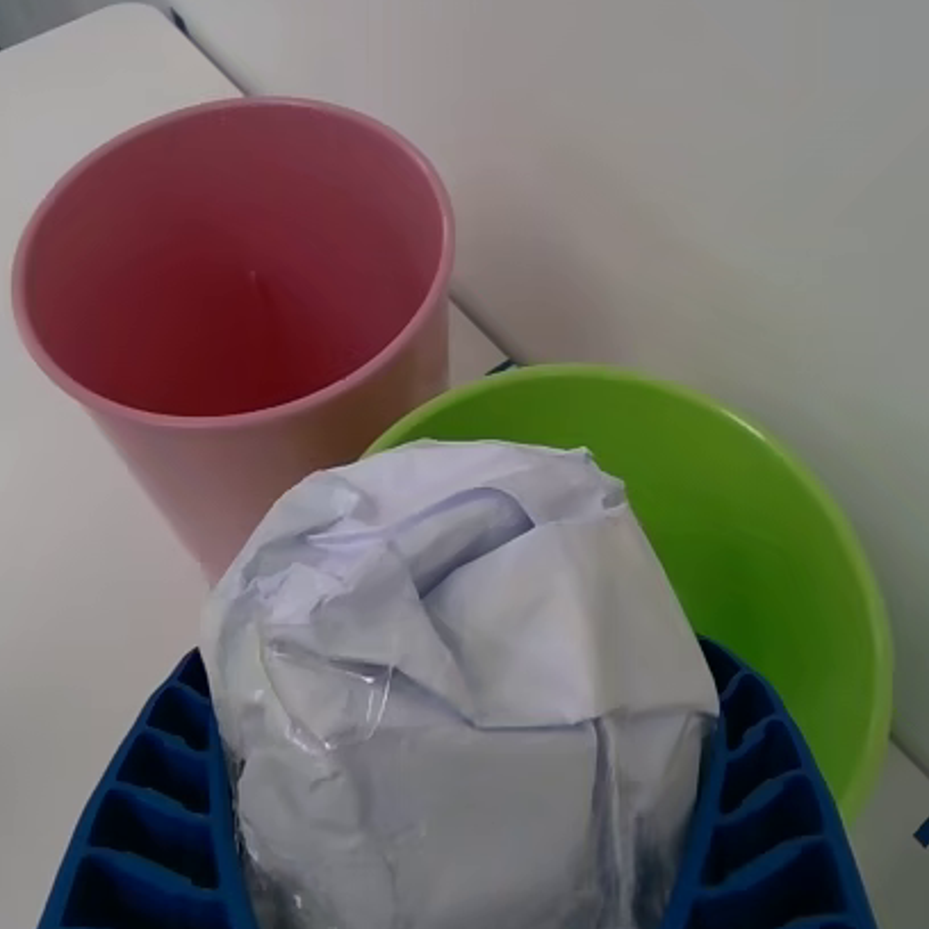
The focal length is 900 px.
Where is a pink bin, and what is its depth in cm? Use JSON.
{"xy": [228, 290], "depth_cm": 45.2}
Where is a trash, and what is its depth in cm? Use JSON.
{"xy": [456, 722], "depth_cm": 9.5}
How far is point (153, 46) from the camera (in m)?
0.77
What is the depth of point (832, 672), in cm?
26.1
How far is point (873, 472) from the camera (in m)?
0.36
